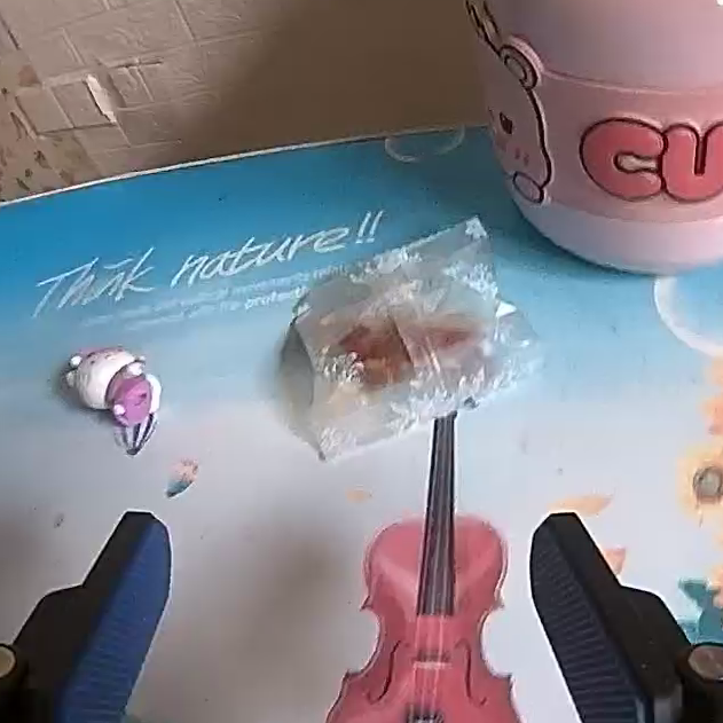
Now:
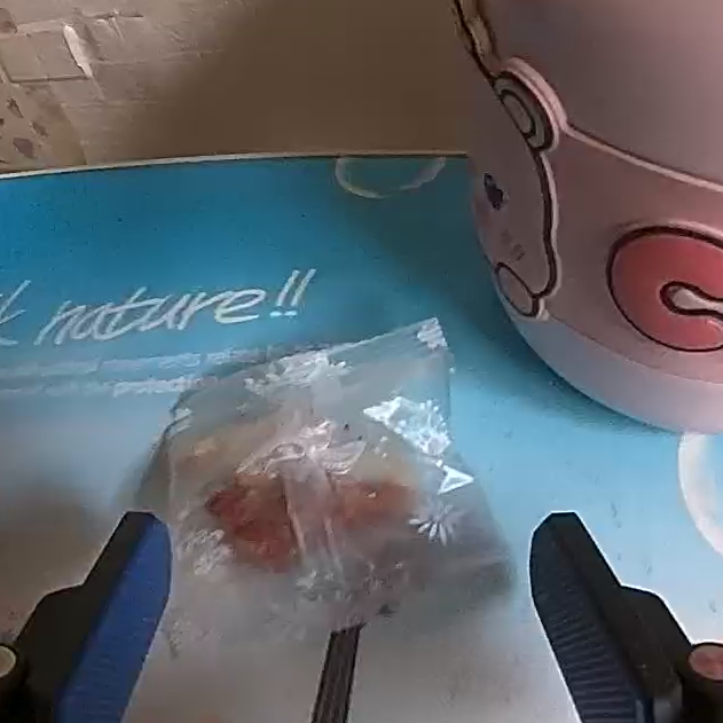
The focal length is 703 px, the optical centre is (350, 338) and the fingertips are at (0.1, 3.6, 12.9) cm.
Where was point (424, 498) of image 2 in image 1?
[487, 321]
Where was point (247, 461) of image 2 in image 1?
[366, 311]
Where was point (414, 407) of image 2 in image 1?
[471, 268]
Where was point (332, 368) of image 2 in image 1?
[411, 258]
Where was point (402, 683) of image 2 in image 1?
[489, 445]
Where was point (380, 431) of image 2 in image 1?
[452, 282]
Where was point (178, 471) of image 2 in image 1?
[310, 336]
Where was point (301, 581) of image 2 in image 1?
[413, 383]
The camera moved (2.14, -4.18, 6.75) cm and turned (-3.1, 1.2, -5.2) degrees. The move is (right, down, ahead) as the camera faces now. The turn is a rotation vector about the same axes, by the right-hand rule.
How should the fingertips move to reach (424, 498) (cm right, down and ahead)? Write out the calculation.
Match in image 1: (487, 321)
Lens distortion: small
Without the rotation = (487, 321) rotated by (3.1, -1.2, 5.2) degrees = (475, 295)
Disparity in y = 295 − 498 = -203 px
Pixels from centre = 295 − 338 = -43 px
Depth = (focal length × move down − pixels from centre × move ahead) / disparity = (703 × (-4.18) − (-43) × 6.75) / (-203) = (-2938.54 − (-290.25)) / (-203) = -2648.29 / (-203) = 13.0 cm
Right of the camera = (x − centre x) × depth / focal length = (424 − 350) × 13.0 / 703 = 1.4 cm
Down from the camera = (y − centre y) × depth / focal length = (498 − 338) × 13.0 / 703 = 3.0 cm
From the fingertips = (right, down, depth) − fingertips = (1.4, 3.0, 13.0) − (0.1, 3.6, 12.9) = (1.3, -0.6, 0.1) cm
If I closed now, would that point be between the fingertips? yes
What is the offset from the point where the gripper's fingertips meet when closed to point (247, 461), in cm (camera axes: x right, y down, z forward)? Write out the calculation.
Match in image 1: (366, 311)
Lens distortion: small
Without the rotation = (366, 311) rotated by (3.1, -1.2, 5.2) degrees = (355, 274)
Disparity in y = 274 − 461 = -187 px
Pixels from centre = 274 − 338 = -64 px
Depth = (focal length × move down − pixels from centre × move ahead) / disparity = (703 × (-4.18) − (-64) × 6.75) / (-187) = (-2938.54 − (-432)) / (-187) = -2506.54 / (-187) = 13.4 cm
Right of the camera = (x − centre x) × depth / focal length = (247 − 350) × 13.4 / 703 = -2.0 cm
Down from the camera = (y − centre y) × depth / focal length = (461 − 338) × 13.4 / 703 = 2.3 cm
From the fingertips = (right, down, depth) − fingertips = (-2.0, 2.3, 13.4) − (0.1, 3.6, 12.9) = (-2.1, -1.3, 0.5) cm
If I closed now, would that point be between the fingertips? maybe
